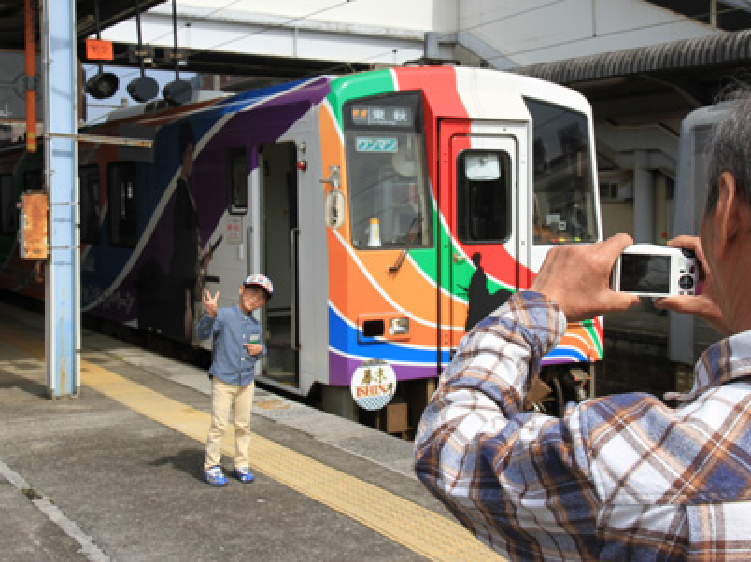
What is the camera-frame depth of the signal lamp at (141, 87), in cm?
996.1
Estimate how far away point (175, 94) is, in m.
10.055
